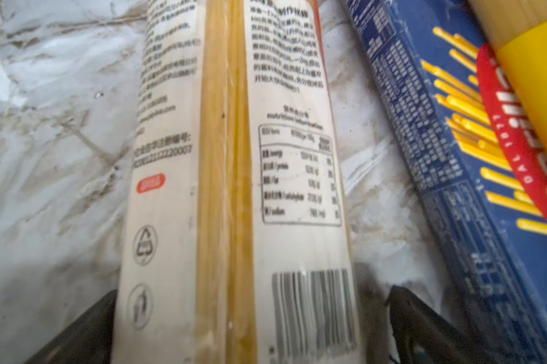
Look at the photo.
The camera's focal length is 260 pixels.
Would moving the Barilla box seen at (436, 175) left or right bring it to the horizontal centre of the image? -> Left
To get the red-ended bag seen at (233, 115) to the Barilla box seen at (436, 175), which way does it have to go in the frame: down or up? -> Down
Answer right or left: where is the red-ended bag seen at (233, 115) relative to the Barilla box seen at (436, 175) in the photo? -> Left
